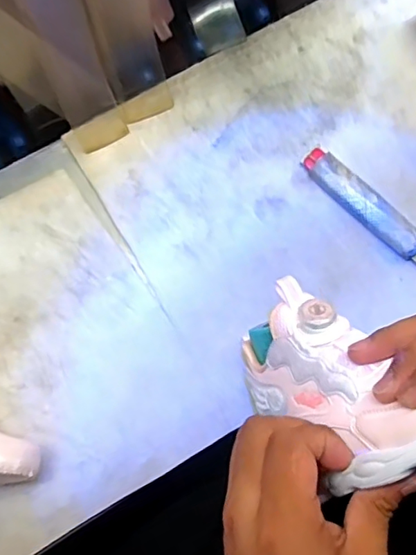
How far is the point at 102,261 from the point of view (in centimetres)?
46.3

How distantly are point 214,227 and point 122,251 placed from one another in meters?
0.080

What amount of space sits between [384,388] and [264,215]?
0.226 metres

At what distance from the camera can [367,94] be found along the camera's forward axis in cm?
49.2

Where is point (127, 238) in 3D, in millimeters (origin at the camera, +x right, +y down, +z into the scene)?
(-66, -32, 465)

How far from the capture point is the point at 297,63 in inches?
19.77

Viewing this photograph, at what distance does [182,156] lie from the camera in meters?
0.484

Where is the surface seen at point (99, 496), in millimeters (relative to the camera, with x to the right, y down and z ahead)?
(-82, 168, 413)

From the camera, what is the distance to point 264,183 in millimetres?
474

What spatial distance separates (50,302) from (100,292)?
41mm

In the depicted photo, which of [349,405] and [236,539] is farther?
[349,405]

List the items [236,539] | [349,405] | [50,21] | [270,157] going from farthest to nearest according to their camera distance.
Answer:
[270,157] → [50,21] → [349,405] → [236,539]

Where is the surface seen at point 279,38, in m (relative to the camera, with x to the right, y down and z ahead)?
(0.067, -0.220, 0.508)

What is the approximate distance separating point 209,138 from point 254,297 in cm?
14.8

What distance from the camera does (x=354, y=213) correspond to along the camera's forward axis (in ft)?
1.508

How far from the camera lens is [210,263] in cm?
45.8

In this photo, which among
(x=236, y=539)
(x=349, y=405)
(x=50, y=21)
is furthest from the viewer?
(x=50, y=21)

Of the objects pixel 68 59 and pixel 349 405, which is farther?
pixel 68 59

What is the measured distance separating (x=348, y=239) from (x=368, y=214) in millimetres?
27

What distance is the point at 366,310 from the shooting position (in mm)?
448

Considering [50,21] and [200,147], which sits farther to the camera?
[200,147]

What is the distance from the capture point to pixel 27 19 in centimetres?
37.9

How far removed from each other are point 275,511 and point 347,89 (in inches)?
15.08
